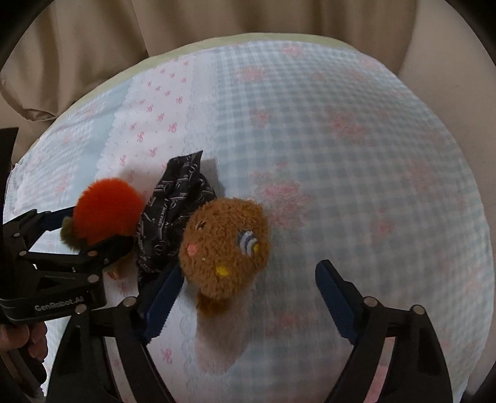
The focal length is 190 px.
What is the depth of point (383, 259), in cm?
12.1
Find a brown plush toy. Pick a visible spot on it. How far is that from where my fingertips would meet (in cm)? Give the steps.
Where the fingertips would meet: pixel (249, 264), depth ≈ 12.9 cm
Brown plush toy: pixel (224, 249), depth ≈ 9.7 cm
Ahead = object depth - fingertip depth = 9.7 - 12.9 = -3.2 cm
Right of the fingertips ≈ -1.3 cm
Down from the fingertips ≈ -1.7 cm
Distance = √(ahead² + right² + down²) = √((-3.2)² + (-1.3)² + (-1.7)²) = 3.8 cm
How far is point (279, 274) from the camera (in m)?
0.13
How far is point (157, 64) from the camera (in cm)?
28.3
